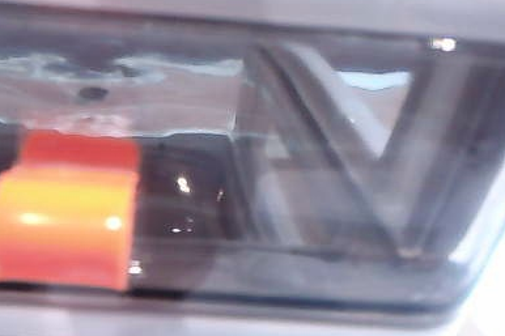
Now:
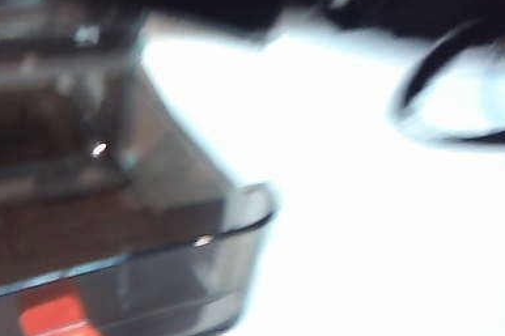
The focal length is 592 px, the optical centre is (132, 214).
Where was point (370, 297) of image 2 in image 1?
out of view
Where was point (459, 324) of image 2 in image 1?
out of view
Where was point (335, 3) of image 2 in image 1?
moved
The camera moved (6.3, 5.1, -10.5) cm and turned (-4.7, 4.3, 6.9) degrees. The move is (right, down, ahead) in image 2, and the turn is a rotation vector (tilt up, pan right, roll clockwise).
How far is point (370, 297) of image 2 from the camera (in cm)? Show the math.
Same point in image 1: out of view, so can't triangulate
Estimated depth ≈ 34.1 cm
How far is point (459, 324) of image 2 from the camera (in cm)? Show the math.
Same point in image 1: out of view, so can't triangulate
Estimated depth ≈ 32.7 cm
